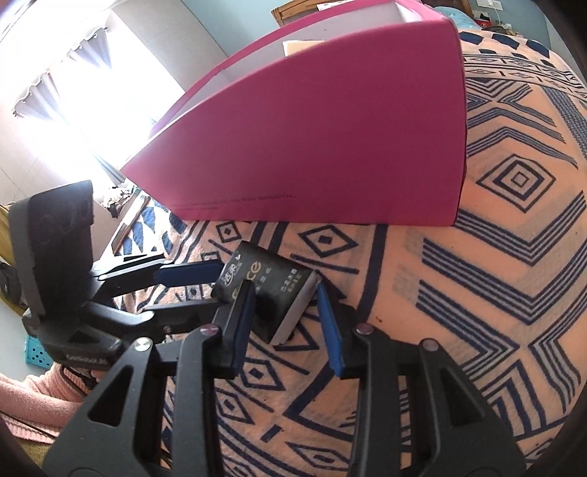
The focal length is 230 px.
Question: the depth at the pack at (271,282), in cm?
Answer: ~12.6cm

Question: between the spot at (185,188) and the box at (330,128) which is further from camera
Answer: the spot at (185,188)

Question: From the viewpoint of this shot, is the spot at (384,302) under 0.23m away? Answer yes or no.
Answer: yes

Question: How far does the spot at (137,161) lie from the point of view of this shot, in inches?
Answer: ~6.3in

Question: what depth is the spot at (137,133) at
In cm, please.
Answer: ~195.3cm

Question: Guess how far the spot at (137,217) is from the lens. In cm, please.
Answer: ~40.1cm

